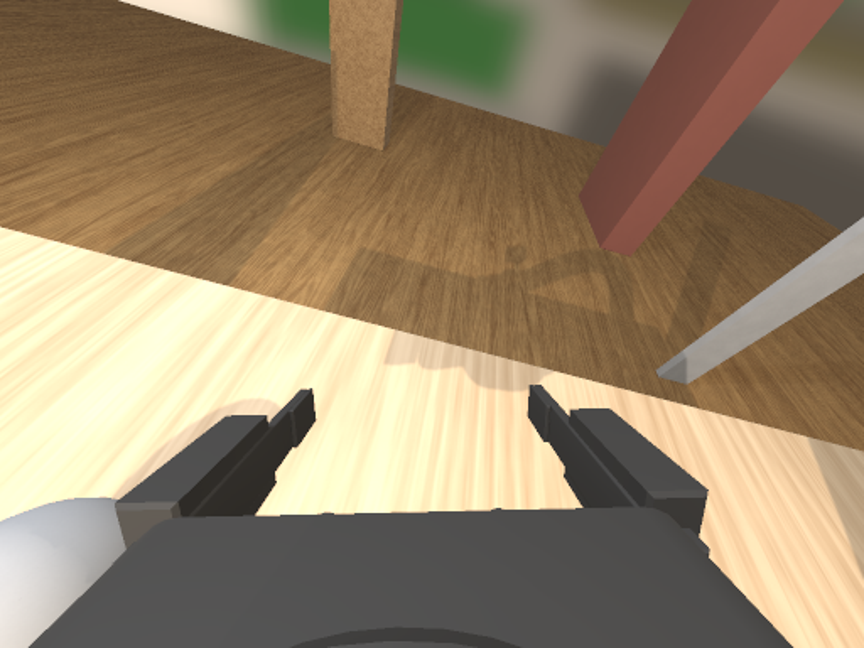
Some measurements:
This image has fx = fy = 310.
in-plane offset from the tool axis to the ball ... 11.7 cm to the left, 3.1 cm down
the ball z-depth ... 9.8 cm
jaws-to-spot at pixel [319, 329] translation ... 8.8 cm to the left, 0.5 cm up, 12.2 cm forward
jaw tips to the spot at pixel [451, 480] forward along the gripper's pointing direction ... 4.5 cm
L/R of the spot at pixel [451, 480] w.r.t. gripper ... right
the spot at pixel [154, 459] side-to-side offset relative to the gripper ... 15.2 cm to the left
